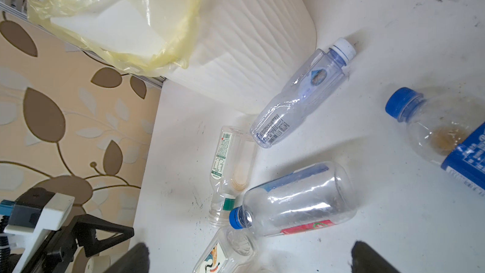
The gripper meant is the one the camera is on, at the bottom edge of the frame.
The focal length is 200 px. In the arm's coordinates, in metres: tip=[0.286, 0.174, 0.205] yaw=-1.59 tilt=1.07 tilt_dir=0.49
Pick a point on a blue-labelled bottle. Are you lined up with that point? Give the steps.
Blue-labelled bottle: at (321, 75)
Spot straight below the gripper: (366, 245)
Error right in the image ≈ -0.004 m
Error up in the image ≈ 0.196 m
Image right, in the arm's axes = (cos(yaw), sin(yaw)) = (cos(-1.59), sin(-1.59)) = (-0.019, -1.000)
Image up, in the arm's axes = (-sin(yaw), cos(yaw)) = (1.000, -0.019)
Move = error right × image right + error up × image up = -0.004 × (-0.019, -1.000) + 0.196 × (1.000, -0.019) = (0.196, 0.000) m
New position = tip + move = (0.286, 0.174) + (0.196, 0.000) = (0.482, 0.174) m
Length of the move = √(0.196² + 0.000²) = 0.196 m
Lined up (within 0.02 m)? 0.196 ≥ 0.02, so no
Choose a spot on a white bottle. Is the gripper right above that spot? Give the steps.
White bottle: at (236, 149)
Spot straight below the gripper: (366, 245)
Error right in the image ≈ -0.161 m
Error up in the image ≈ 0.133 m
Image right, in the arm's axes = (cos(yaw), sin(yaw)) = (cos(-1.59), sin(-1.59)) = (-0.019, -1.000)
Image up, in the arm's axes = (-sin(yaw), cos(yaw)) = (1.000, -0.019)
Move = error right × image right + error up × image up = -0.161 × (-0.019, -1.000) + 0.133 × (1.000, -0.019) = (0.136, 0.158) m
New position = tip + move = (0.286, 0.174) + (0.136, 0.158) = (0.422, 0.332) m
Length of the move = √(0.136² + 0.158²) = 0.208 m
Lined up (within 0.02 m)? 0.208 ≥ 0.02, so no
